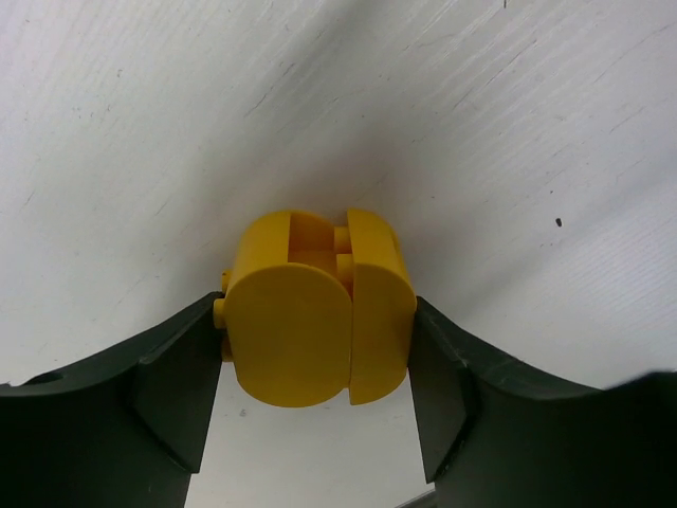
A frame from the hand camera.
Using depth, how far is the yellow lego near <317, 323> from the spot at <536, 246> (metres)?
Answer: Approx. 0.088m
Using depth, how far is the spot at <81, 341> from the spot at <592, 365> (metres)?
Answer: Approx. 0.227m
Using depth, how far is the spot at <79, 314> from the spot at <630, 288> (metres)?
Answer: Approx. 0.220m
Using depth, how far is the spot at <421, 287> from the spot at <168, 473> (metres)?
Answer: Approx. 0.105m
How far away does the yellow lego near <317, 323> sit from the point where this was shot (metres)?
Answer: Approx. 0.122m
